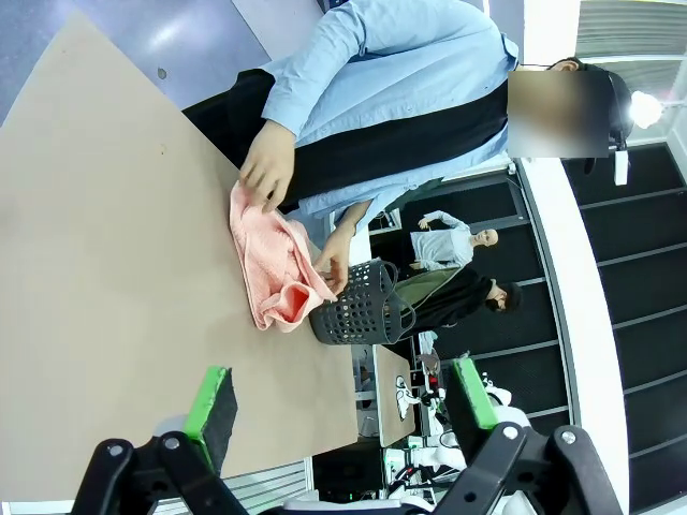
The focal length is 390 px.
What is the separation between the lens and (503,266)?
504.3 centimetres

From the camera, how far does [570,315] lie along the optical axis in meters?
4.220

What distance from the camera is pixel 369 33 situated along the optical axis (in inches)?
25.94

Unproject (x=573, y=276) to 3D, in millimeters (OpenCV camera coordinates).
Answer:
(2949, 161, 4358)

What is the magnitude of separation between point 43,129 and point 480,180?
595.6 cm

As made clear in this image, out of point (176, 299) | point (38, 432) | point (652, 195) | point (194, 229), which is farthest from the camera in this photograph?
point (652, 195)

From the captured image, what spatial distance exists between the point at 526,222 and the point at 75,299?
18.476 ft

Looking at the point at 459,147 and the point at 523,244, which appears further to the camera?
the point at 523,244

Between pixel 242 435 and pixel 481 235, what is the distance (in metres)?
3.066

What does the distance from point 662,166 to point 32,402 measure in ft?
21.412

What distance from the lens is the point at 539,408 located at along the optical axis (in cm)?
418.8

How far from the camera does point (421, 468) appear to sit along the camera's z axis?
6.913 ft

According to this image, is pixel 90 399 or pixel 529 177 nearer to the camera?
pixel 90 399

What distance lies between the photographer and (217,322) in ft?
2.033

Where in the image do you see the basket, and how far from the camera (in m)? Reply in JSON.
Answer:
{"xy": [354, 307], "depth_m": 0.952}

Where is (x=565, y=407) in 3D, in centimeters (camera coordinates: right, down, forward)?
(276.3, 177.8, 404.8)

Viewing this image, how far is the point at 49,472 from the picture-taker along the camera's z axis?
26.6 cm

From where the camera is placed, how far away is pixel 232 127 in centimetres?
78.9

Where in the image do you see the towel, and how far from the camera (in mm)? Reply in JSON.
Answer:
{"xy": [266, 258], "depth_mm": 761}
